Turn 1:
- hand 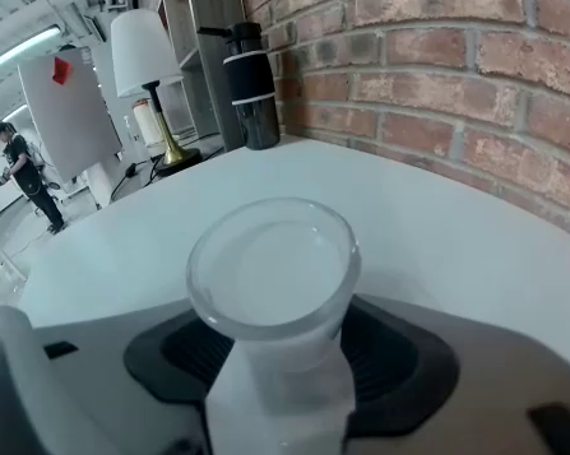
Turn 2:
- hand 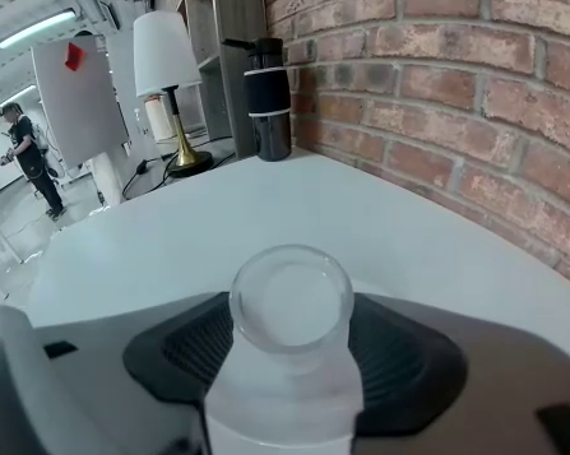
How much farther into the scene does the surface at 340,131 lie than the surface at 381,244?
Around 13.6 cm, I think.

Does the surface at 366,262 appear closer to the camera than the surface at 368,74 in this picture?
Yes

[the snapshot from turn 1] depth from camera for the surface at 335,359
9.7 cm from the camera.

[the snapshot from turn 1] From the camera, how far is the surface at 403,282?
Depth: 13.4 cm.

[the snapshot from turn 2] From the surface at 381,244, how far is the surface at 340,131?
Just about 25.2 cm.

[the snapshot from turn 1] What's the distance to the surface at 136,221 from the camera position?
It's about 24.8 cm away.

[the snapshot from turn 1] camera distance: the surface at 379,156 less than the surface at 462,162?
No

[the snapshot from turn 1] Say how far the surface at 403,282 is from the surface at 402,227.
It comes to 6.2 cm.

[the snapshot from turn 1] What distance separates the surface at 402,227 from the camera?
It's about 17.3 cm away.

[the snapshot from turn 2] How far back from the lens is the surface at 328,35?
I'd say 24.7 cm.

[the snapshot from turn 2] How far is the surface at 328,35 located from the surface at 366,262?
Roughly 39.2 cm in a straight line.

